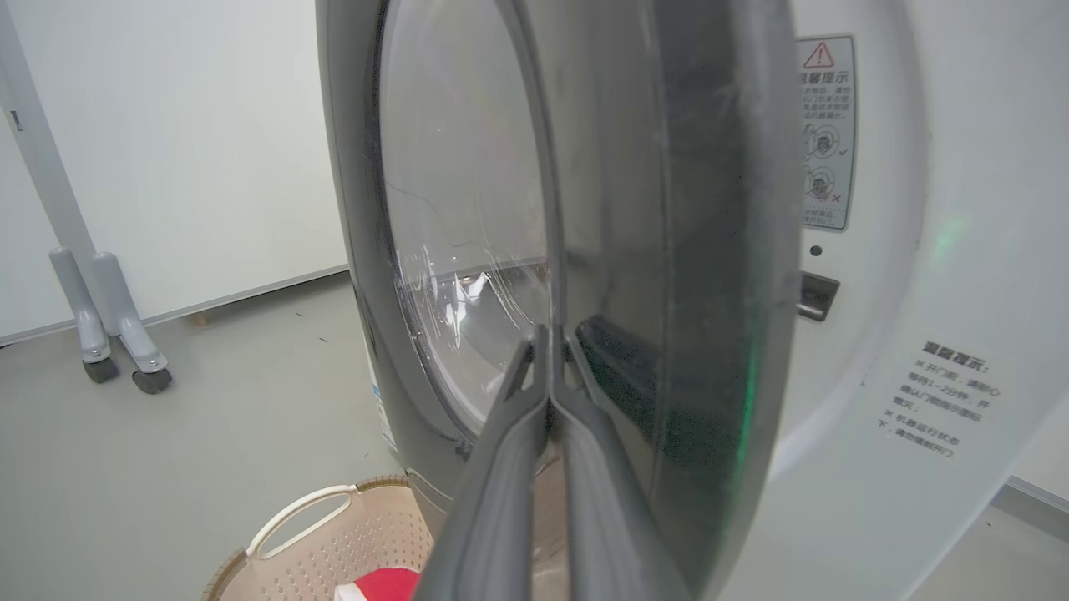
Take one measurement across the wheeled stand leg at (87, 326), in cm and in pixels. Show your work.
True size ≈ 26.5 cm
Edges: (63, 247), (104, 380)
Size in pixels = √((104 − 63)² + (380 − 247)²) = 139 px
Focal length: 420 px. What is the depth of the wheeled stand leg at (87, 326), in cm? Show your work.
Depth = focal length × true size ÷ size in pixels = 420 × 26.5 ÷ 139 = 80.1 cm
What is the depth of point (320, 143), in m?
1.002
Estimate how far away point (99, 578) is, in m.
0.463
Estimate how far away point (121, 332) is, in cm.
81.3
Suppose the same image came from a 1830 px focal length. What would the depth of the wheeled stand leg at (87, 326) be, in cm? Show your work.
Depth = focal length × true size ÷ size in pixels = 1830 × 26.5 ÷ 139 = 348.9 cm
